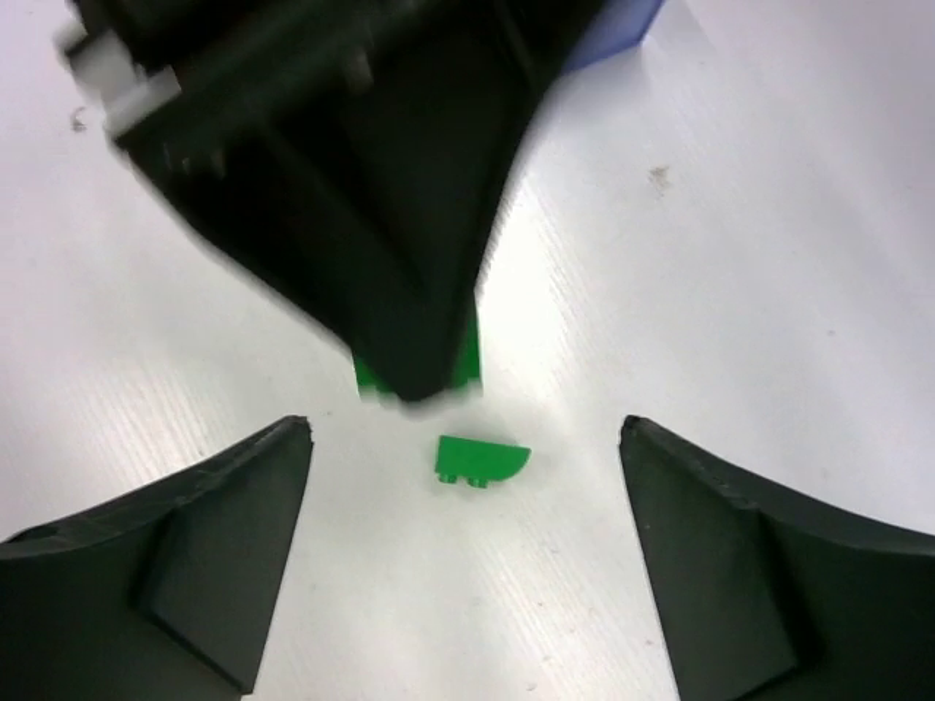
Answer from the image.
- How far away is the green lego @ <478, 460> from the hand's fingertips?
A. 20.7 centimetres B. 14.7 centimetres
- B. 14.7 centimetres
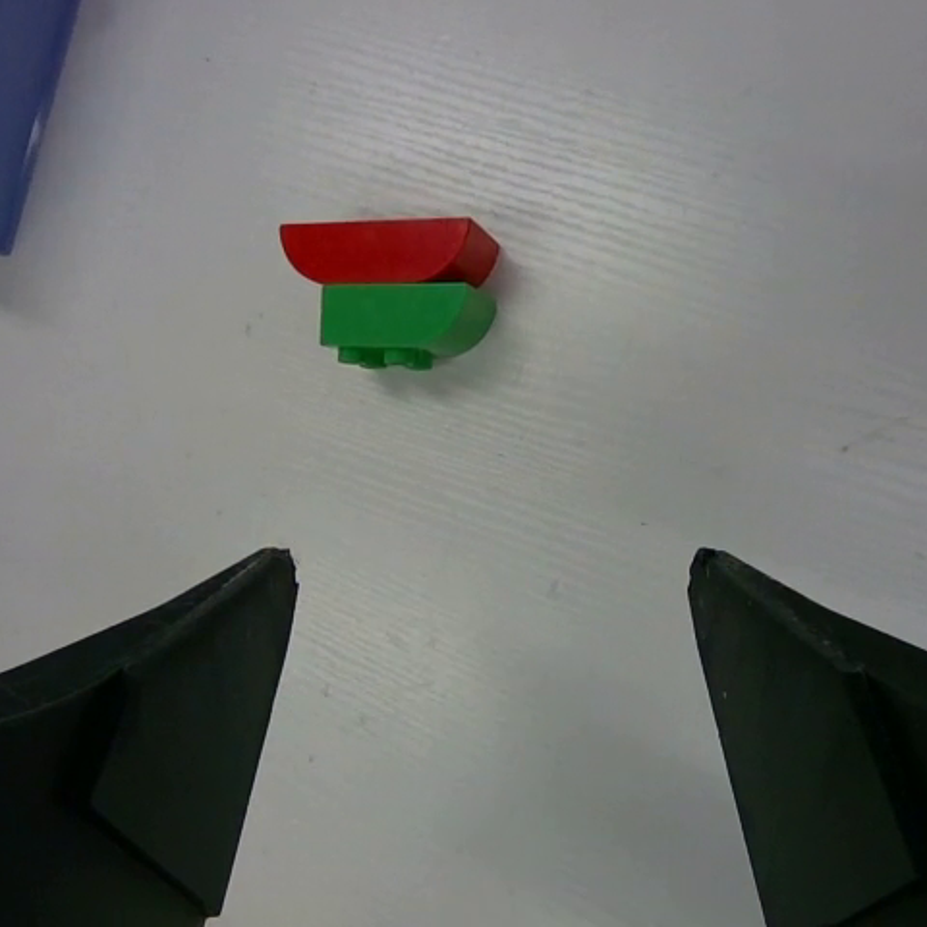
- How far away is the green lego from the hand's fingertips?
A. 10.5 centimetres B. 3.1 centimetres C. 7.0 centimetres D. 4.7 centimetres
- A. 10.5 centimetres
